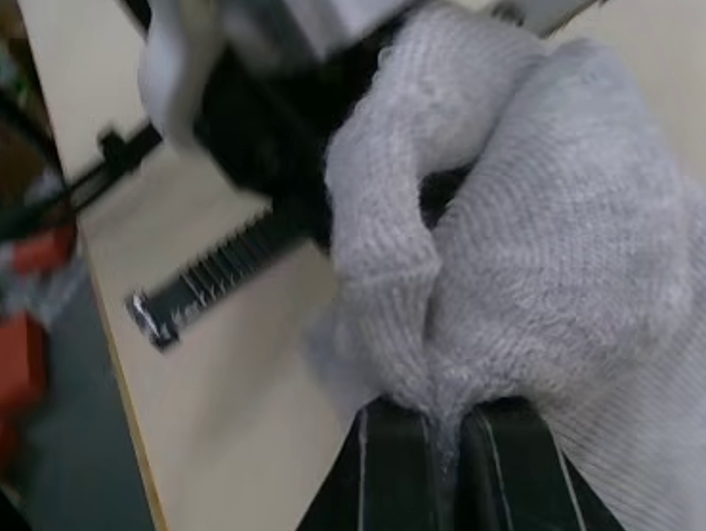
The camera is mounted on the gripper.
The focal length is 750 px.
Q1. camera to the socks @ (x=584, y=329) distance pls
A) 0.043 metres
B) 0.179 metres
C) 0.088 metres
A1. C)

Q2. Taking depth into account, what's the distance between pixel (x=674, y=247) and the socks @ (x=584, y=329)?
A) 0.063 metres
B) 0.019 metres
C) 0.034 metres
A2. B)

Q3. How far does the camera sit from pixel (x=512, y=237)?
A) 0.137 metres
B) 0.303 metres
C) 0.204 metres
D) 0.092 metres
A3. D)

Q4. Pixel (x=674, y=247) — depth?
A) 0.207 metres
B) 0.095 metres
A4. B)

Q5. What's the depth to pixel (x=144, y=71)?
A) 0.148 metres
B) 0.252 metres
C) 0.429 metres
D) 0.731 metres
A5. A)

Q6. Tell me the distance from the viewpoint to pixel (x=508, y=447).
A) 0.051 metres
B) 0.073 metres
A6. B)

